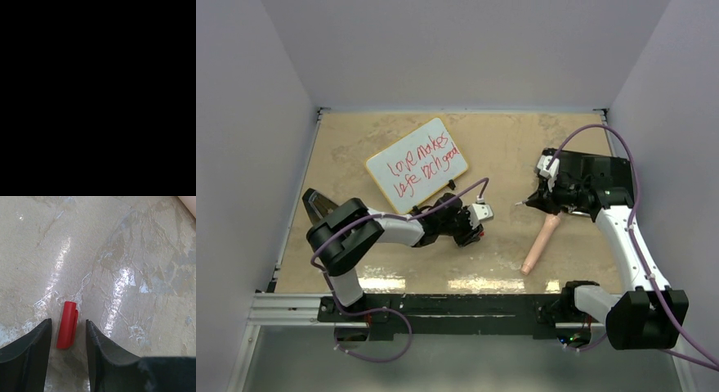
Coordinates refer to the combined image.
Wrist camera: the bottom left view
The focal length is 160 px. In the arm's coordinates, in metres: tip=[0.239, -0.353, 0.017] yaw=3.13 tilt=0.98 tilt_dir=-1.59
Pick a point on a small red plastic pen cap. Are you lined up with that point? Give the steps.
Small red plastic pen cap: at (67, 330)
Going straight down, the gripper lands at: (68, 324)
Gap right in the image: about -0.001 m
Gap up in the image: about -0.005 m
Image right, in the arm's axes = (cos(yaw), sin(yaw)) = (cos(3.13), sin(3.13)) = (-1.000, 0.012)
Image up, in the arm's axes = (-sin(yaw), cos(yaw)) = (-0.012, -1.000)
Move = gap right * image right + gap up * image up = -0.001 * (-1.000, 0.012) + (-0.005) * (-0.012, -1.000) = (0.001, 0.005) m
New position = tip + move = (0.239, -0.353) + (0.001, 0.005) = (0.240, -0.348) m
Length of the move = sqrt(0.001^2 + 0.005^2) = 0.005 m
Lined up (within 0.02 m)? 0.005 < 0.02, so yes
